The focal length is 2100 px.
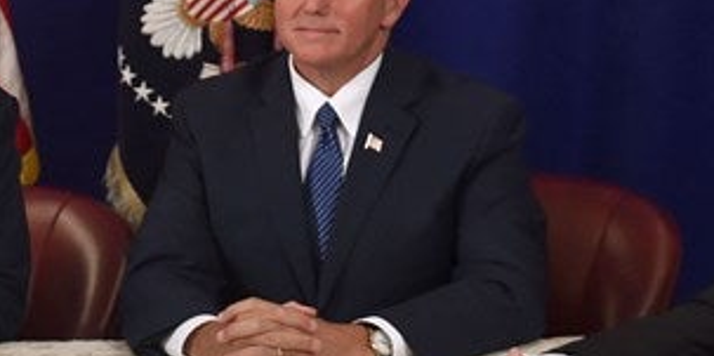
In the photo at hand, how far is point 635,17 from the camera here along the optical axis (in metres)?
5.34

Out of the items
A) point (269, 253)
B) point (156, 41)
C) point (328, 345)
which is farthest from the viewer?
point (156, 41)

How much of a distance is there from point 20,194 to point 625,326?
1203 millimetres

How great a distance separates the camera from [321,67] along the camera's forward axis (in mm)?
4010

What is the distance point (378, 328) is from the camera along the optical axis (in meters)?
3.35

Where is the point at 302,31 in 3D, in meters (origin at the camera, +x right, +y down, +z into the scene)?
(-0.10, -0.28, 4.02)

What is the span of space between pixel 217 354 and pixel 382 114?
79 centimetres

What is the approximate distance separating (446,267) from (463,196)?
136 millimetres

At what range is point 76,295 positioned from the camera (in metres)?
4.00

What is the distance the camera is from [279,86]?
13.2ft

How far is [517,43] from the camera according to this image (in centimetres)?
534

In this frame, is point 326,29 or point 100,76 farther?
point 100,76

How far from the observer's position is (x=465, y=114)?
12.9 feet

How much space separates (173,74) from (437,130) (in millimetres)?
1224

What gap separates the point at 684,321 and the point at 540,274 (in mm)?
489

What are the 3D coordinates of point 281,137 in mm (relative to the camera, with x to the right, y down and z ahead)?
(-141, -75, 3931)

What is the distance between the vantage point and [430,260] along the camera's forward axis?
3.88 m

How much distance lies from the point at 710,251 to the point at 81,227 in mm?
2040

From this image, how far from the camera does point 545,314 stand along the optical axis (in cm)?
385

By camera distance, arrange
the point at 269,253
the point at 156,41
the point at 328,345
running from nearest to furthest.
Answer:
the point at 328,345 → the point at 269,253 → the point at 156,41

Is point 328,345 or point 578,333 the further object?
point 578,333

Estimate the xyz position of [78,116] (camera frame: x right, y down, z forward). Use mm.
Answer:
(-732, -161, 5523)

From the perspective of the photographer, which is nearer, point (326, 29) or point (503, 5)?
point (326, 29)
